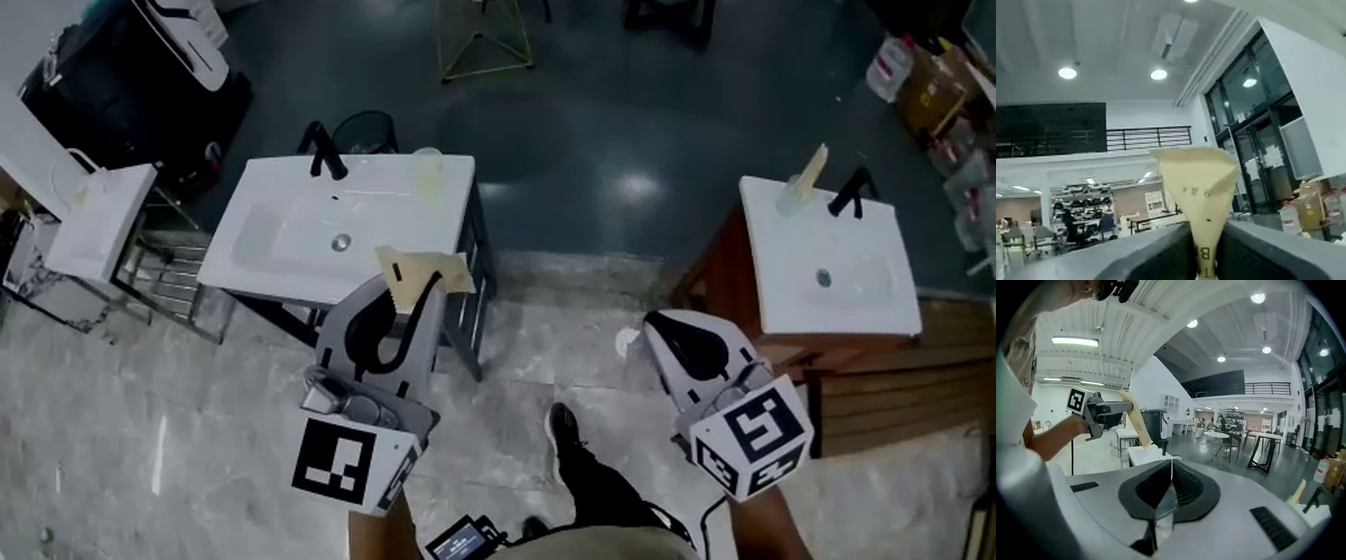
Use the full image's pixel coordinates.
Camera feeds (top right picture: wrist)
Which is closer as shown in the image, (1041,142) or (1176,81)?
(1041,142)

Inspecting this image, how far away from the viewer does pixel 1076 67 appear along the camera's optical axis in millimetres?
6401

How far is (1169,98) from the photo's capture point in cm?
798.8

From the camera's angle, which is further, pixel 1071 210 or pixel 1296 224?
pixel 1071 210

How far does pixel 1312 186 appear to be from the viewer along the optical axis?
2540mm

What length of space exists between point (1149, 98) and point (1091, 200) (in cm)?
443.1

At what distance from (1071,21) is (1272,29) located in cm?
557.6

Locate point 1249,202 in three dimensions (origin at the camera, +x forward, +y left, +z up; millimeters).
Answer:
(5118, -2260, -1872)

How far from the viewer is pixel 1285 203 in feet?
8.762

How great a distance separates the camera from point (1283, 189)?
4022 millimetres

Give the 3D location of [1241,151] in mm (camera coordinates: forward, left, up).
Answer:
(5419, -2128, -379)

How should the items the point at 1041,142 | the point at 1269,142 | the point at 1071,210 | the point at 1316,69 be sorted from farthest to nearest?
the point at 1041,142 → the point at 1071,210 → the point at 1269,142 → the point at 1316,69

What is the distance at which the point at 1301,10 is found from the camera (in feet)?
4.849

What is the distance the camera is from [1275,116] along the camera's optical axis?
4.064 metres

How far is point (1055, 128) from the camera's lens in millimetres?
6724

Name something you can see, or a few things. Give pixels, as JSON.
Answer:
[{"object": "toothbrush", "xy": [1198, 195]}]

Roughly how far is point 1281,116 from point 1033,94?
8.060 m

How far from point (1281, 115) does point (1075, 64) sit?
6881 millimetres
